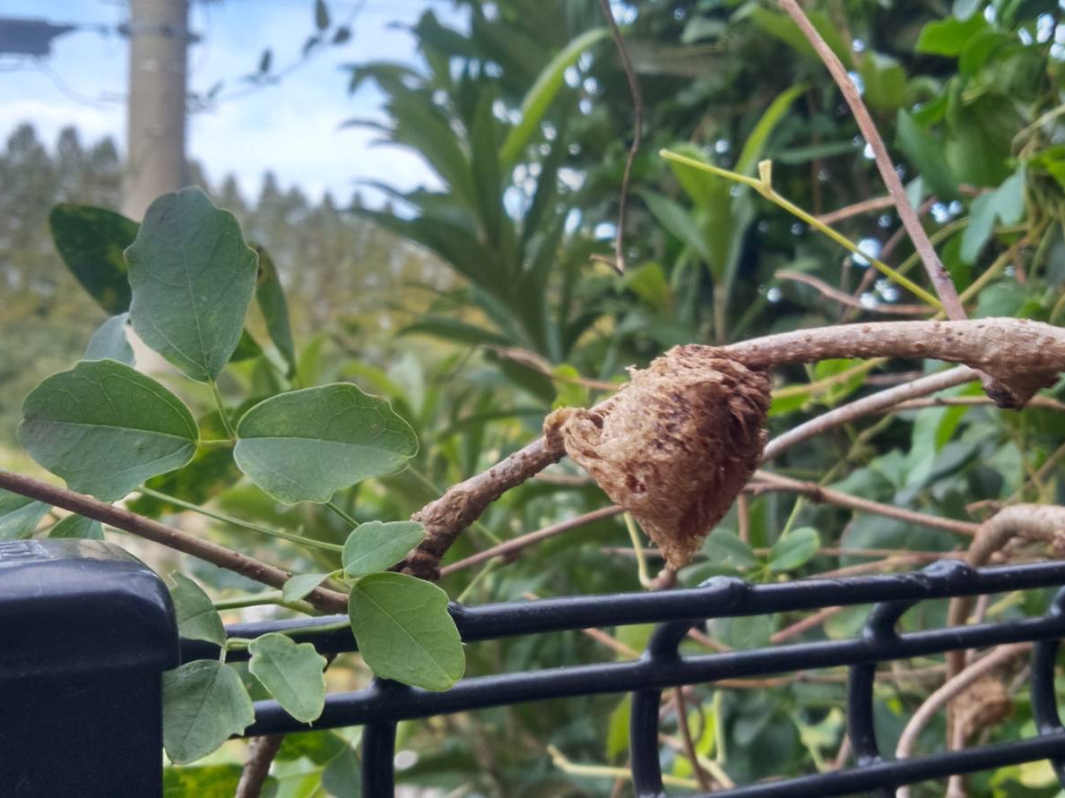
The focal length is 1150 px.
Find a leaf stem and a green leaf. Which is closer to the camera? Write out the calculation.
Leaf stem: pixel (804, 216), depth ≈ 24.2 cm
Green leaf: pixel (191, 282), depth ≈ 19.7 cm
Compare the depths: 19.7 < 24.2
Answer: green leaf
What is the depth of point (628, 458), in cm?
19.6
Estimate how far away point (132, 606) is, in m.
0.16
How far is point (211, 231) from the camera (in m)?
0.20
